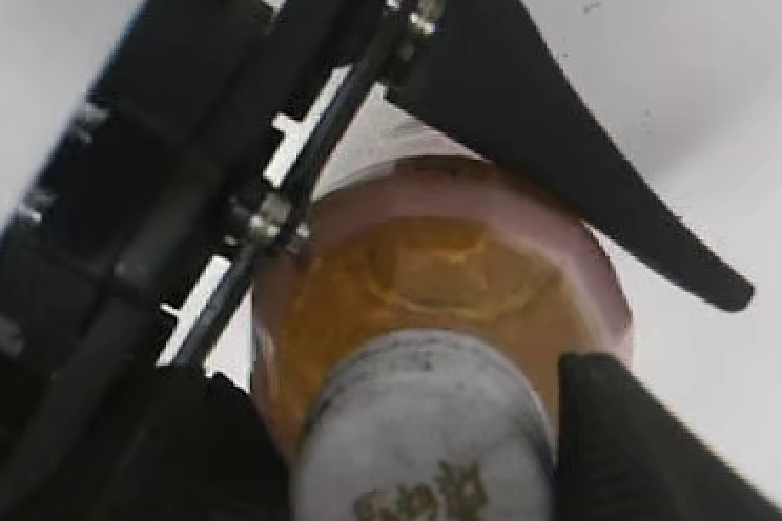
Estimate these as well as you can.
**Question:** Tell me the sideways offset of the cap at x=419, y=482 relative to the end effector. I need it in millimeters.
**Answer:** Right: 3 mm.

